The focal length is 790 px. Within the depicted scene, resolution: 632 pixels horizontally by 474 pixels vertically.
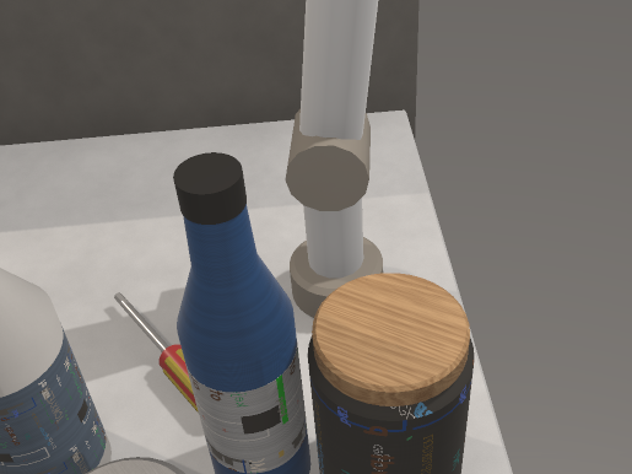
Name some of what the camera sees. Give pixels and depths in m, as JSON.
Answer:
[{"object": "bottle", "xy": [6, 371], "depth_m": 0.399}, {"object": "jar", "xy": [390, 400], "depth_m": 0.372}]

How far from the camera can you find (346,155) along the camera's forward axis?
48.4 centimetres

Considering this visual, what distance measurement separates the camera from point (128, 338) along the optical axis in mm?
585

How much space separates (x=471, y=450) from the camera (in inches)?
19.53

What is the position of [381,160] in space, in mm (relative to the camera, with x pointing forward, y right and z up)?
(730, 61, 71)

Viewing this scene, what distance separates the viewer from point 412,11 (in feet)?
2.363

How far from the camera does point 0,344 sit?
396mm

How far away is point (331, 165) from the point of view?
1.608ft

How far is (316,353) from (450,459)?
0.331ft

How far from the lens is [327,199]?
50.9 centimetres

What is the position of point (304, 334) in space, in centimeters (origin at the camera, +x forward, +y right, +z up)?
(57.7, -0.8, -7.1)

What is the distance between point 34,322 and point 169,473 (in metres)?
0.108

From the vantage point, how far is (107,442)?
505 millimetres

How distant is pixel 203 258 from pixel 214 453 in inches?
5.84
